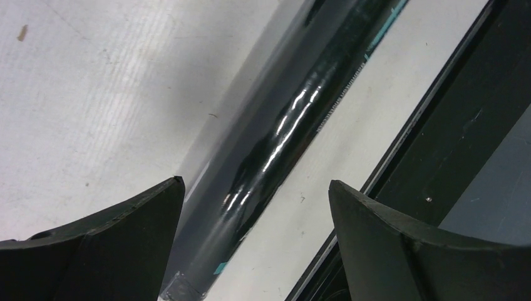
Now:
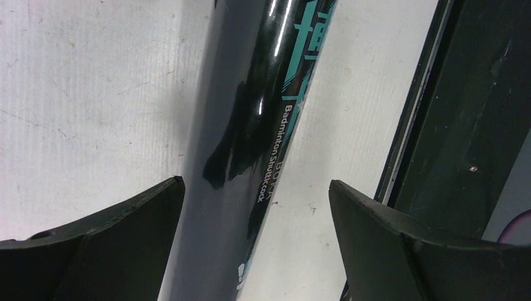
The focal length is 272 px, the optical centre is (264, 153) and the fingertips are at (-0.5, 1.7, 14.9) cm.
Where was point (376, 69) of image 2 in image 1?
[389, 95]
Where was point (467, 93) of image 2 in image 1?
[442, 138]
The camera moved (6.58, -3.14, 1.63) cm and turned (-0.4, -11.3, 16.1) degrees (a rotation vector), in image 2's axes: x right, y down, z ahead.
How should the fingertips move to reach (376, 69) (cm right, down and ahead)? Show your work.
Same point in image 1: (389, 95)
Lens distortion: small
With the camera's turn undone = (389, 95) rotated by (0.4, 11.3, -16.1) degrees = (436, 42)
Shift in x = 436 - 376 = 60 px
Pixels from centre = 436 - 264 = 172 px
Depth = (focal length × move right - pixels from centre × move ahead) / shift = (272 × 6.58 - 172 × 1.63) / 60 = (1789.76 - 280.36) / 60 = 1509.4 / 60 = 25.2 cm
Right of the camera ≈ 10.5 cm
Down from the camera ≈ -7.9 cm
Offset = (right, down, depth) - fingertips = (10.5, -7.9, 25.2) - (-0.5, 1.7, 14.9) = (11.0, -9.6, 10.3) cm
Between the fingers? no
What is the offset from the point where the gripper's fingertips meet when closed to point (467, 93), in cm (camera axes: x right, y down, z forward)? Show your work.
Same point in image 1: (442, 138)
Lens distortion: small
With the camera's turn undone = (442, 138) rotated by (0.4, 11.3, -16.1) degrees = (516, 68)
Shift in x = 516 - 467 = 49 px
Pixels from centre = 516 - 264 = 252 px
Depth = (focal length × move right - pixels from centre × move ahead) / shift = (272 × 6.58 - 252 × 1.63) / 49 = (1789.76 - 410.76) / 49 = 1379 / 49 = 28.1 cm
Right of the camera ≈ 21.3 cm
Down from the camera ≈ -6.4 cm
Offset = (right, down, depth) - fingertips = (21.3, -6.4, 28.1) - (-0.5, 1.7, 14.9) = (21.8, -8.1, 13.2) cm
Between the fingers? no
